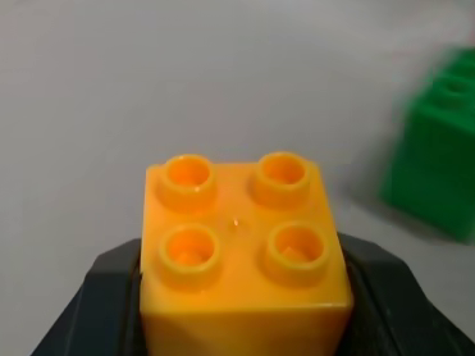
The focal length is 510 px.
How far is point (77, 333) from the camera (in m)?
0.07
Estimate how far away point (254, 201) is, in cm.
8.7
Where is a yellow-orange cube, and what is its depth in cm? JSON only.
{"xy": [247, 295], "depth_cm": 7.4}
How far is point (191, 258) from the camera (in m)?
0.08
